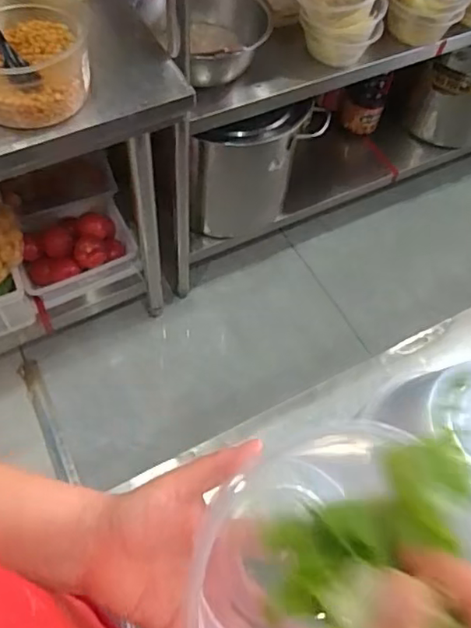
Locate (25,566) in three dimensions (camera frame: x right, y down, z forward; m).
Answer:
(-0.129, 0.153, 0.378)

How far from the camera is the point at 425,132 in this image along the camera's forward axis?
1.734 meters

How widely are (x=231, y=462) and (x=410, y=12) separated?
1145 millimetres

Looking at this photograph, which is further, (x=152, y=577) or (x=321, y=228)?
(x=321, y=228)

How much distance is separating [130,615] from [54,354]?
48.00 inches

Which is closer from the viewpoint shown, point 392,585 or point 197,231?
point 392,585

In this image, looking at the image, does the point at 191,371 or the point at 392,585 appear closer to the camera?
the point at 392,585

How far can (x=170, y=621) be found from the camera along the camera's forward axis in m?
0.386

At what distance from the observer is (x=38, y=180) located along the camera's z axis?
1.508 metres

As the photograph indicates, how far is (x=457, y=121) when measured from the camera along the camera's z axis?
1.713 m

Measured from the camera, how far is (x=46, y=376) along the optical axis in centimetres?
152.5

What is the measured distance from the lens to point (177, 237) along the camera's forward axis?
1523 millimetres

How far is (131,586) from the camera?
38.4cm

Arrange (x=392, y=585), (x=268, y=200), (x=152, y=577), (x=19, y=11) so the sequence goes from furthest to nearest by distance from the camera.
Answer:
(x=268, y=200), (x=19, y=11), (x=152, y=577), (x=392, y=585)

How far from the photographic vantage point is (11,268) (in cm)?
125.6

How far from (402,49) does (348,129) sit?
1.418ft

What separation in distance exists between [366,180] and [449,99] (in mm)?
360

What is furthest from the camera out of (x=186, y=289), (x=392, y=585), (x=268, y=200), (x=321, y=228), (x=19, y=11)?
(x=321, y=228)

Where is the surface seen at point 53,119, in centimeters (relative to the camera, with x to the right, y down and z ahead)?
(-26.4, -28.2, 81.0)

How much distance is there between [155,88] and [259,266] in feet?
2.892

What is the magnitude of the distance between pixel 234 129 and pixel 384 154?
67.8 centimetres

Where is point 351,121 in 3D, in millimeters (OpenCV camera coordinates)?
(342, -570, 1676)

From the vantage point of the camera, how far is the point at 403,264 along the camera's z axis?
75.82 inches
